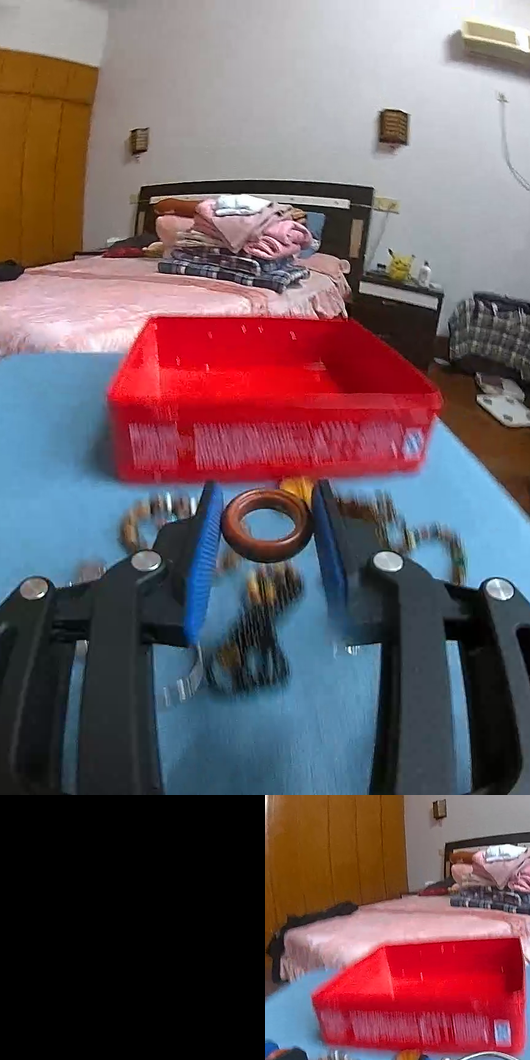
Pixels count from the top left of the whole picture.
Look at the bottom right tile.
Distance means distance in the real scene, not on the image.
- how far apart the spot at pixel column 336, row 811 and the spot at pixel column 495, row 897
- 8.8 ft.
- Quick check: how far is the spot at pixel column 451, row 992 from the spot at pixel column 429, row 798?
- 11.6 ft.
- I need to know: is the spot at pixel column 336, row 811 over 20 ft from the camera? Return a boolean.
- False
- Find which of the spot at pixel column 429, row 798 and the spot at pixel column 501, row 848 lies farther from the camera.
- The spot at pixel column 429, row 798.
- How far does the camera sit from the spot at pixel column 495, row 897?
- 4.8 ft.
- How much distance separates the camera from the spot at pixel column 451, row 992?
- 1.4 ft.
